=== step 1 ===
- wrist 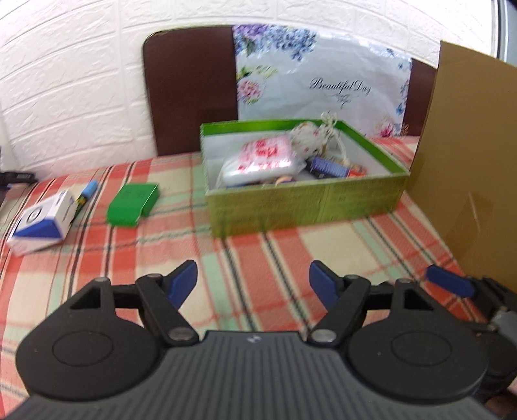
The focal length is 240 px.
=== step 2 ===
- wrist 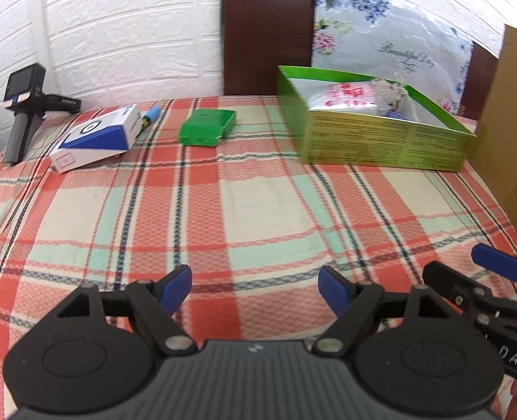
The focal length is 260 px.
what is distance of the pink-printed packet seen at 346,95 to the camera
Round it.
30 centimetres.
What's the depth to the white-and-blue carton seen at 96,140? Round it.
24 centimetres.
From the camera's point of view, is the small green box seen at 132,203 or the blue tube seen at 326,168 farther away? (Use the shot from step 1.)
The blue tube.
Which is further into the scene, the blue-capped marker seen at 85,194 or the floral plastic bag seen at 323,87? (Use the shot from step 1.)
The floral plastic bag.
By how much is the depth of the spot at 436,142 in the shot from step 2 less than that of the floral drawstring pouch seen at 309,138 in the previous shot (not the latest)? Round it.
9 centimetres.
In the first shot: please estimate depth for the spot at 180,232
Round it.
29 centimetres.
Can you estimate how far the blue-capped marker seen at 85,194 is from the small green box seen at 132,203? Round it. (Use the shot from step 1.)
12 centimetres.
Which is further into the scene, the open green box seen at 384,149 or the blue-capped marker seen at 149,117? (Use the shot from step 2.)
The blue-capped marker.
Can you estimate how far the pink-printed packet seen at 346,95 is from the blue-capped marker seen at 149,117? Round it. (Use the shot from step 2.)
28 centimetres.
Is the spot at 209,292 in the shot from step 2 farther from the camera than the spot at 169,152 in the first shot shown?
No.
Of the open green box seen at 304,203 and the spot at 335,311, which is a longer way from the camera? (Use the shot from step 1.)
The open green box seen at 304,203.
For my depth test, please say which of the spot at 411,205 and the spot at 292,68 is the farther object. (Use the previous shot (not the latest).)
The spot at 292,68.
